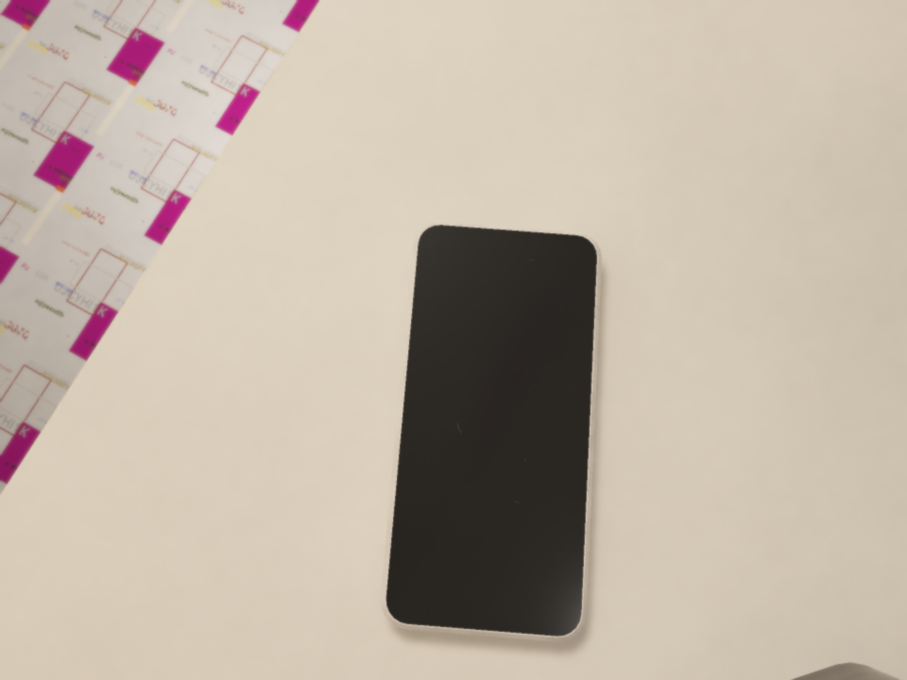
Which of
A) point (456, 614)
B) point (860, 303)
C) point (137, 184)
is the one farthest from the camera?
point (137, 184)

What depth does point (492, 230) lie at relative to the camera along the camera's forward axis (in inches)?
11.31

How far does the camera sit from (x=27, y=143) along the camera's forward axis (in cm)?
101.5

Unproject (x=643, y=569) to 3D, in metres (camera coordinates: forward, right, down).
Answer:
(0.272, 0.067, 0.080)

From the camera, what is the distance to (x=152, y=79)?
1033 millimetres

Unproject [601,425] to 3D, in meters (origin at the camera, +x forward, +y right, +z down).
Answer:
(0.282, 0.054, 0.031)

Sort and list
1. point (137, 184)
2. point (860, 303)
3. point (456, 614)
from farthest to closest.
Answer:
point (137, 184) > point (860, 303) > point (456, 614)

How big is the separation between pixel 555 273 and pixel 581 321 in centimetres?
2.0

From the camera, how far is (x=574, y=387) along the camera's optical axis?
276 mm

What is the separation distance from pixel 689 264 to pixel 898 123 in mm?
103

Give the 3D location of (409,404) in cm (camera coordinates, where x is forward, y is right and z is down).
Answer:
(27.5, -1.6, 2.3)

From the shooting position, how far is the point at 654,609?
269 millimetres

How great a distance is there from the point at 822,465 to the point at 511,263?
0.13 m

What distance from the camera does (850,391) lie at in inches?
11.19

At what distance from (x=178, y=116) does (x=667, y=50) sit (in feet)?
2.82

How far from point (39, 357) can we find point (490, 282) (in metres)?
0.86

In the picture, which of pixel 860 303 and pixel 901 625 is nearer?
pixel 901 625

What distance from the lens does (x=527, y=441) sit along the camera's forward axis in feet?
0.89

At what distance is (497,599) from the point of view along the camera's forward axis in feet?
0.86

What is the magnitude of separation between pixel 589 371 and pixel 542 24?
0.471 ft

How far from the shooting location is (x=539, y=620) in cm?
26.1

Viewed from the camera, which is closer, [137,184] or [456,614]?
[456,614]
